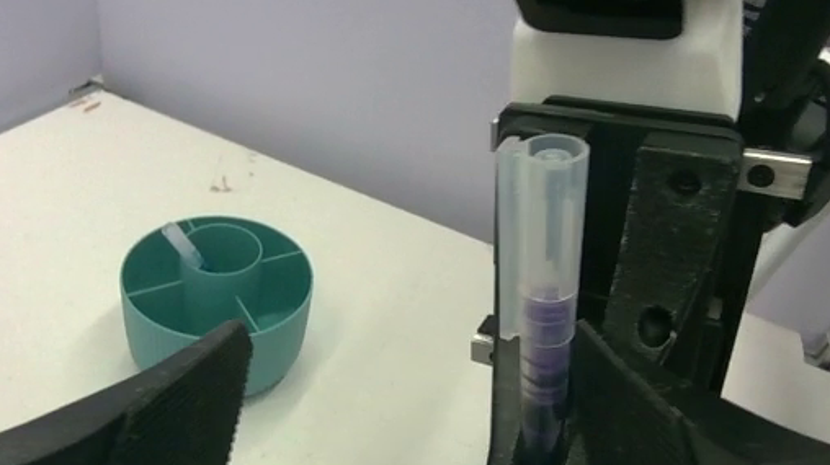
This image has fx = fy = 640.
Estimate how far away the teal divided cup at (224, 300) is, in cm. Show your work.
Actual size ≈ 14.7 cm
Edge pixels: (122, 275), (305, 321)
Apparent size = √((305 - 122)² + (321 - 275)²) = 189 px
Depth = focal length × actual size / apparent size = 640 × 14.7 / 189 = 49.8 cm
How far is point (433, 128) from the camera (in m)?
0.788
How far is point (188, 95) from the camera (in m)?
0.887
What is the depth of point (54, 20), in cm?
80.3
